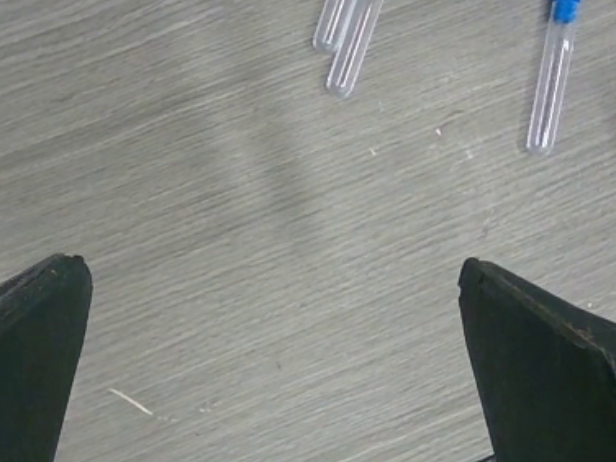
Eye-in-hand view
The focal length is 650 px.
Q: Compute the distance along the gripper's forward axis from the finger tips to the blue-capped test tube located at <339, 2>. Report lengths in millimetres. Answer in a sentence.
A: It's 182mm.
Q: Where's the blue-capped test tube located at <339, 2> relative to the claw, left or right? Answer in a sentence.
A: The answer is right.
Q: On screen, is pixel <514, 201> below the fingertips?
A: No.
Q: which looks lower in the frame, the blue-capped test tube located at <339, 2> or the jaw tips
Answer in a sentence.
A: In the frame, the jaw tips appear lower than the blue-capped test tube located at <339, 2>.
